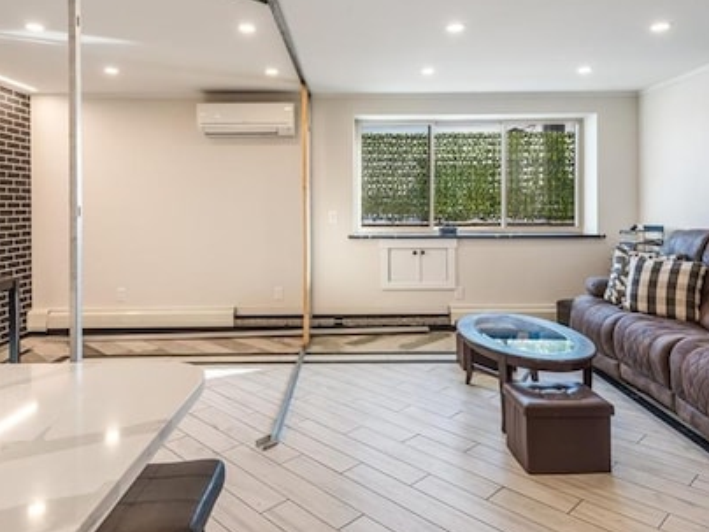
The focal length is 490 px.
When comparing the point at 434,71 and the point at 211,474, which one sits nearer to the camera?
the point at 211,474

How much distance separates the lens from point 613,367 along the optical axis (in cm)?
338

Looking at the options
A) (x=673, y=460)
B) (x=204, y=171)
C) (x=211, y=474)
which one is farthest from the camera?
(x=204, y=171)

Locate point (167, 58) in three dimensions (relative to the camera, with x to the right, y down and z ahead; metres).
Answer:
(-1.44, -1.61, 3.77)

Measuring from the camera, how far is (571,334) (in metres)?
3.07

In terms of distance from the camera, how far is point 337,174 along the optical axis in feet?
16.4

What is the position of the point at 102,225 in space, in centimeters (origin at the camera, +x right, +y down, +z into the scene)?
(-252, -43, 510)

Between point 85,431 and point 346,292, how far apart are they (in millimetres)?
4177

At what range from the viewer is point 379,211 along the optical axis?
17.1 ft

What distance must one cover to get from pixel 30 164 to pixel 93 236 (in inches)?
36.5

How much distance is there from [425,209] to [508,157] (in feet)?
3.44

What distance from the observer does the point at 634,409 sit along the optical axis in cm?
297

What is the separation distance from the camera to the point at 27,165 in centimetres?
496

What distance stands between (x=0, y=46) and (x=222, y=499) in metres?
3.46

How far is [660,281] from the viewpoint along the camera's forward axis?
3444 mm

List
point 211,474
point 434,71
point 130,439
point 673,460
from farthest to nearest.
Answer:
point 434,71 > point 673,460 > point 211,474 > point 130,439

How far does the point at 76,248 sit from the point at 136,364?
1143 mm

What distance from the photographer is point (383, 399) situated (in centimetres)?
324

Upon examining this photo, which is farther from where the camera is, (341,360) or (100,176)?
(100,176)

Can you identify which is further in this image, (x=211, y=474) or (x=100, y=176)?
(x=100, y=176)

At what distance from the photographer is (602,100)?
15.5 feet

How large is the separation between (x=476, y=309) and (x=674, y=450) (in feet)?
8.43

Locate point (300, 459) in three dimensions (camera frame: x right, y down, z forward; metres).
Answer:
(-0.25, 0.94, 2.54)
